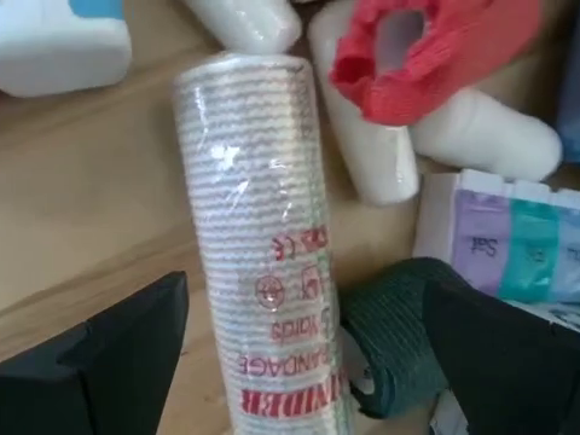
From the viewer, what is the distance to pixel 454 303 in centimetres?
9.1

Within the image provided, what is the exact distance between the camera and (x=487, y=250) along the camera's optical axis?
0.177 meters

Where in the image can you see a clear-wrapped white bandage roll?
(261, 243)

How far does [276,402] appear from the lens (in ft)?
0.412

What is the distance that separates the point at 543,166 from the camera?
7.47 inches

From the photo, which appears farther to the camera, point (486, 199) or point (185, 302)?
point (486, 199)

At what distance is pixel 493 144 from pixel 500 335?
119 millimetres

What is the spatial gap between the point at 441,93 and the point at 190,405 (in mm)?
153

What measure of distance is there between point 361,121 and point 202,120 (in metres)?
0.064

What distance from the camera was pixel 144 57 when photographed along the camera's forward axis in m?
0.137

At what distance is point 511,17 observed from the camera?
0.510 ft

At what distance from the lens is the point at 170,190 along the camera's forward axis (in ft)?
0.478

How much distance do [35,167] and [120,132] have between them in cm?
3.0

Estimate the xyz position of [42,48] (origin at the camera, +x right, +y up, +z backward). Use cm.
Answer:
(-6.0, 4.1, -9.1)

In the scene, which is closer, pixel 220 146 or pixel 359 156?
pixel 220 146

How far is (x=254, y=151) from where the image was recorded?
0.127m

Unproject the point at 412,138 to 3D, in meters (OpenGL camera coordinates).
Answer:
(0.052, 0.034, -0.171)
